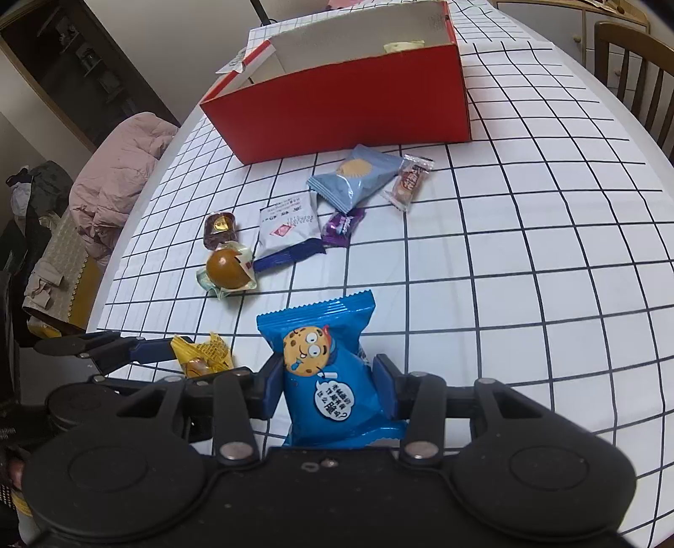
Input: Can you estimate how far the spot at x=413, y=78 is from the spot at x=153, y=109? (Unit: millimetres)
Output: They're about 3000 mm apart.
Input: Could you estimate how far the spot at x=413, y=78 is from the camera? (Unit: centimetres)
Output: It's about 21.9 cm away.
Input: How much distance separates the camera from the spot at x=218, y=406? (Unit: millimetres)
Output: The camera is 75 mm from the spot at x=218, y=406.
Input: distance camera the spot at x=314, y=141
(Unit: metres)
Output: Roughly 0.322 m.
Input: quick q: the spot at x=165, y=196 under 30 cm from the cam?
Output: No.
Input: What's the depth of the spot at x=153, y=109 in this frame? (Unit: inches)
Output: Roughly 87.0 in.
